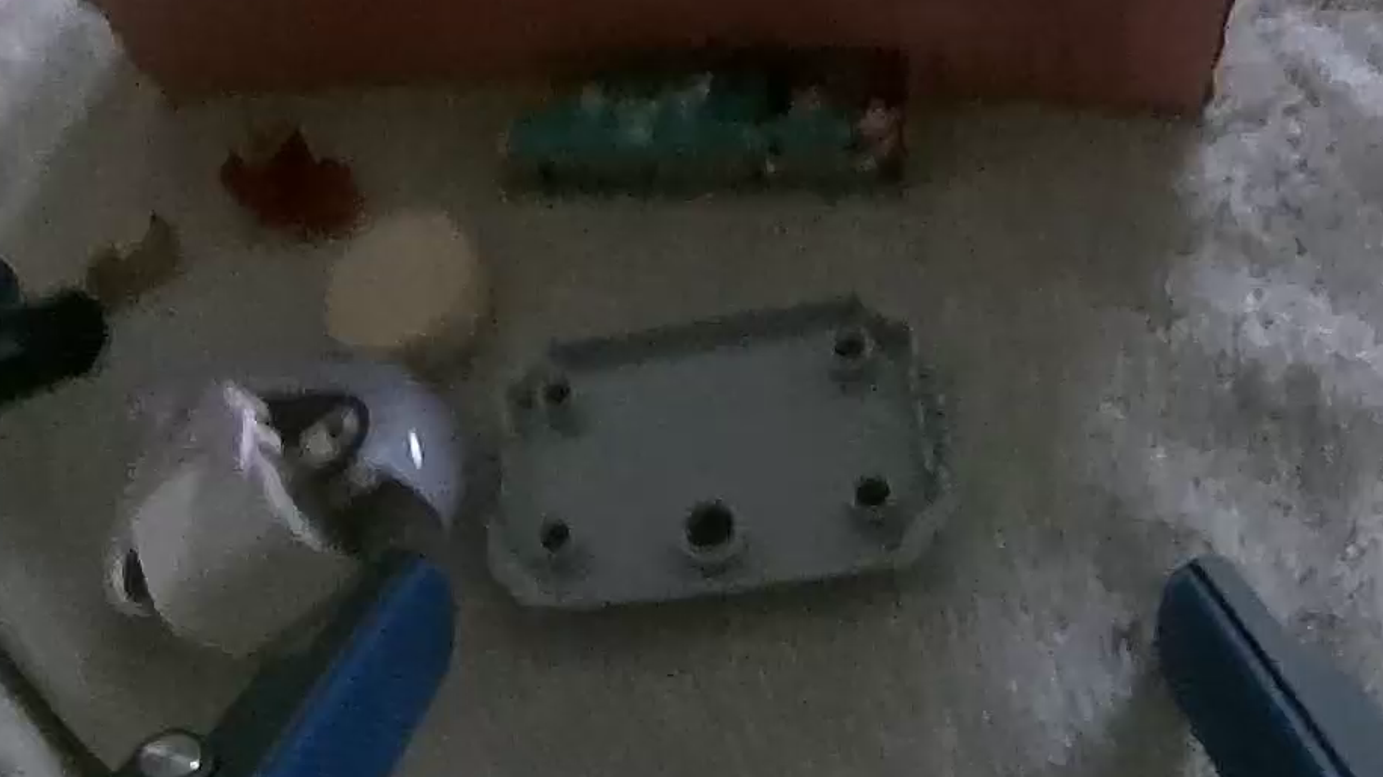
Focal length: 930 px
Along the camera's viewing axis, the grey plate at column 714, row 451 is 14 cm out.
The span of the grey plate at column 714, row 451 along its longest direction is 7 cm.
